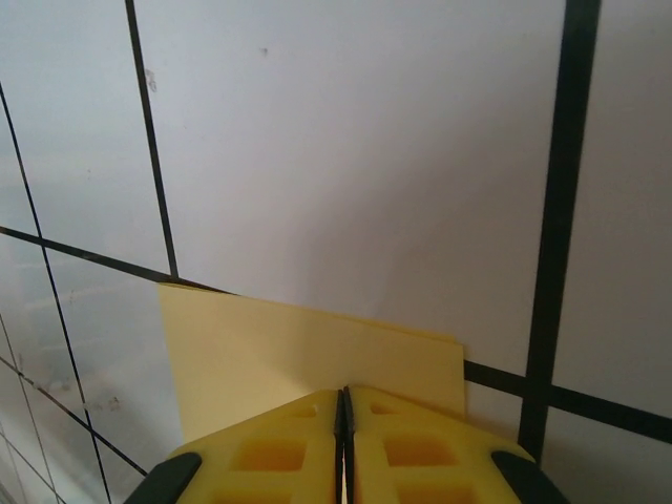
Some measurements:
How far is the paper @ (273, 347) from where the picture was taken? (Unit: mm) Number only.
104
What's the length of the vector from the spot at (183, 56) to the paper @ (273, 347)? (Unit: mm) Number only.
72
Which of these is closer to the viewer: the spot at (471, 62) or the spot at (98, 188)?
spot at (471, 62)
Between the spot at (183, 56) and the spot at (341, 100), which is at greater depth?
spot at (183, 56)
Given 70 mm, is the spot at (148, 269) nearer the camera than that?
No.
